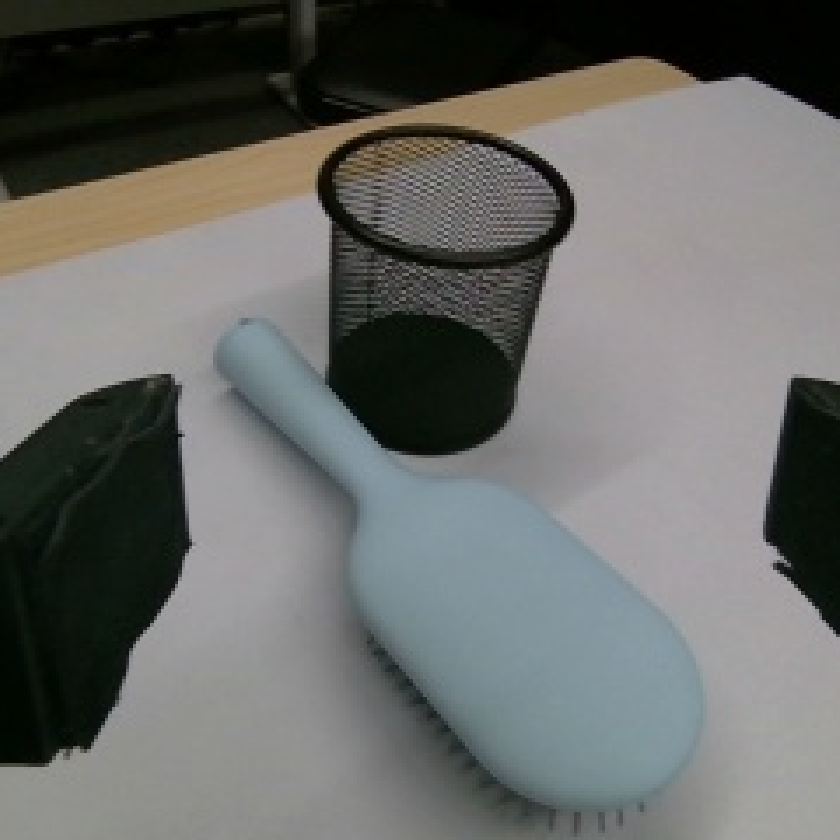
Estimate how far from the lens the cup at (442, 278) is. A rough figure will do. ~25 cm
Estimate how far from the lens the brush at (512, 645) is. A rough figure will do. ~21 cm
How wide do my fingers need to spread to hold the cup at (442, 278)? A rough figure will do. ~8 cm
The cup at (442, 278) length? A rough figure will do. ~13 cm
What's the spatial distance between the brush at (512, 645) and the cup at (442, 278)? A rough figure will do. ~12 cm
